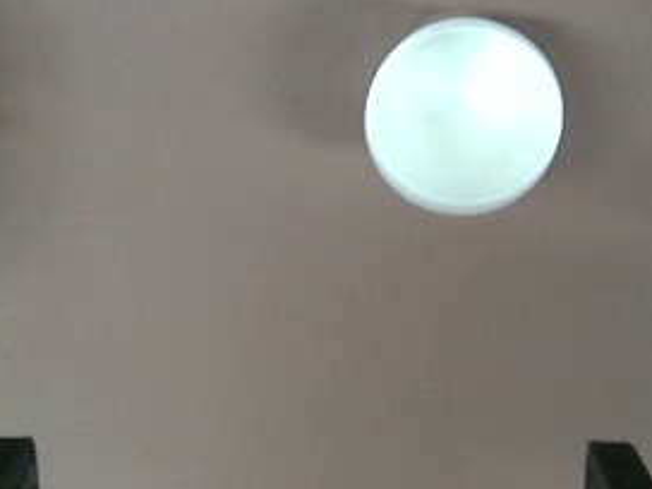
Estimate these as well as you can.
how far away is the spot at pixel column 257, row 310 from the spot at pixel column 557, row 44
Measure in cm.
About 20.6 centimeters apart.
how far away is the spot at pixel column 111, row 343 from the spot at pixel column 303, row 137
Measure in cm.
About 16.0 centimeters apart.
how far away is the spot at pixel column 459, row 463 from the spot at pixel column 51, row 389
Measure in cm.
About 22.9 centimeters apart.
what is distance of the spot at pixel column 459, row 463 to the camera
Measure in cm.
Approximately 52.5 centimeters.
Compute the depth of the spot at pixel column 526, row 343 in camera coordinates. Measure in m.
About 0.491 meters.
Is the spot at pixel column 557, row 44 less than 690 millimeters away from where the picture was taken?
Yes
